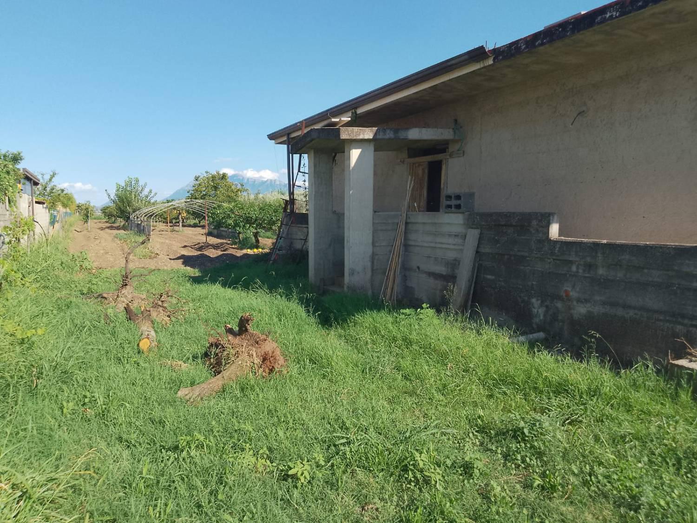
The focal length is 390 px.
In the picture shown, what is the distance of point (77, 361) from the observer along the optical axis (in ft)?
13.8

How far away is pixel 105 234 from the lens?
74.4 ft

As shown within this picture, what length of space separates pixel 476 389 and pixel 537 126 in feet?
15.3

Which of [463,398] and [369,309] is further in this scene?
[369,309]

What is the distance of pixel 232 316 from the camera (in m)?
6.24

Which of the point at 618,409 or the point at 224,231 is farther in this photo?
the point at 224,231

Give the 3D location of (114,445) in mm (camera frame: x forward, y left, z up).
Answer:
(3098, 1843, -1450)

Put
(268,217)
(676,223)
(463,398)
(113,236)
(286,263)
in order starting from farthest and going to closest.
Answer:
(113,236), (268,217), (286,263), (676,223), (463,398)

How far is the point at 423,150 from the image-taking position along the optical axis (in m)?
8.93

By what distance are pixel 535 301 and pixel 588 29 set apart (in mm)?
3284

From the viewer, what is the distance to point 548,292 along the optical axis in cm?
504

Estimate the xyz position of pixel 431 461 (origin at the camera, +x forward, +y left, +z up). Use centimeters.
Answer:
(288, -61, -146)

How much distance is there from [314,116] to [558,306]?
8147 millimetres

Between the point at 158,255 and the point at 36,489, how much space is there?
40.1 feet

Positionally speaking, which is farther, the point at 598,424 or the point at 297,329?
the point at 297,329

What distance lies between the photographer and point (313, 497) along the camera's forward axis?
2656 mm

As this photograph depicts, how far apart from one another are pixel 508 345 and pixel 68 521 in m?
4.24

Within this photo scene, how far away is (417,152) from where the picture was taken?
9.01 meters

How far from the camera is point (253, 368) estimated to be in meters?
4.30

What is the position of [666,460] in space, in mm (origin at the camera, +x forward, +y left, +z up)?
(2684, -2171, -1354)

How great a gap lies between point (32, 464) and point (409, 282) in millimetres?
5693

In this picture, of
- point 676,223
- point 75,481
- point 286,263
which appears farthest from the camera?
point 286,263

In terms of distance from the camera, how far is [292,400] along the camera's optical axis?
3.81 m
